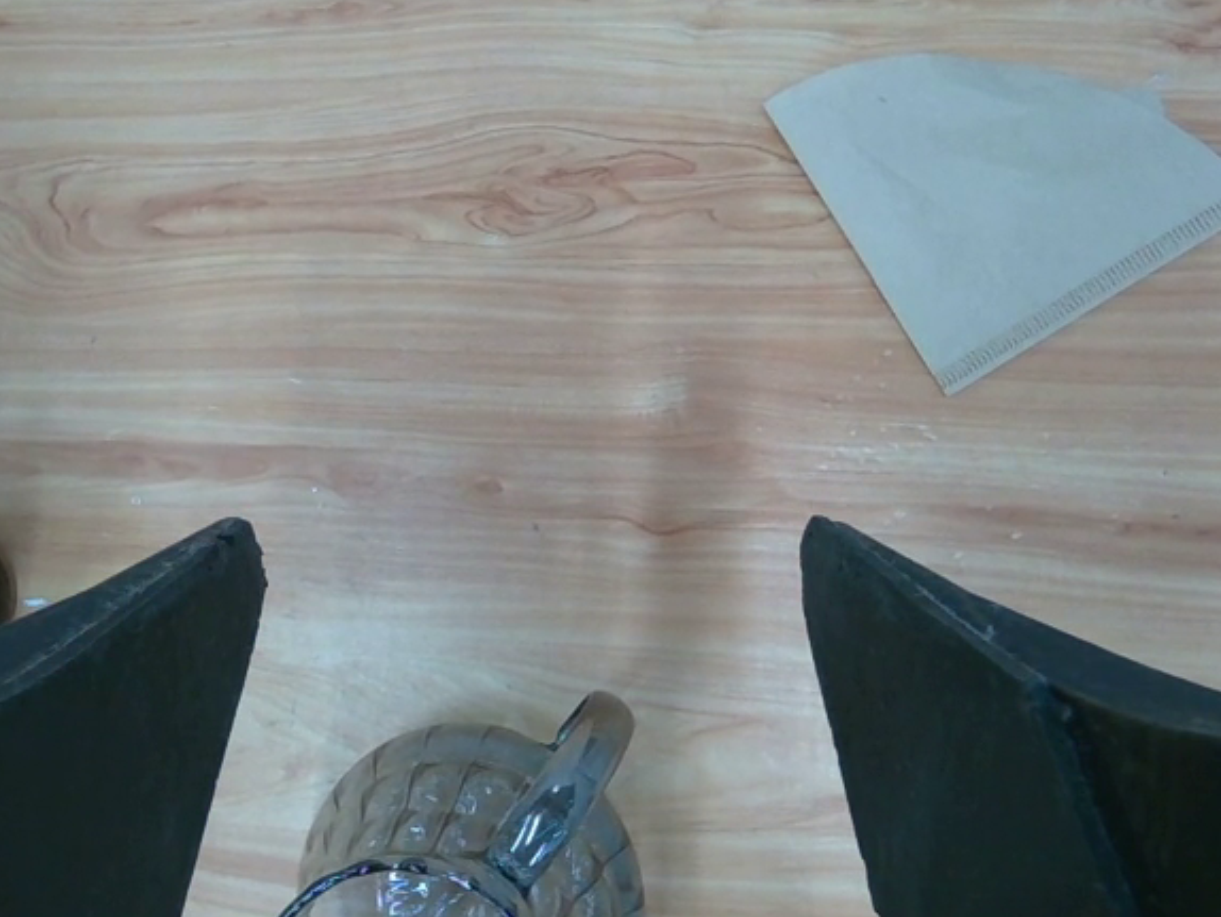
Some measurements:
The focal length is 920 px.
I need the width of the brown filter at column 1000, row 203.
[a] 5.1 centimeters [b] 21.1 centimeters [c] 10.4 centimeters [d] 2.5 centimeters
[c] 10.4 centimeters

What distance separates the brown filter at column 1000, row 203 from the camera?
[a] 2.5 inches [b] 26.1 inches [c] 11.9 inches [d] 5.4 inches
[c] 11.9 inches

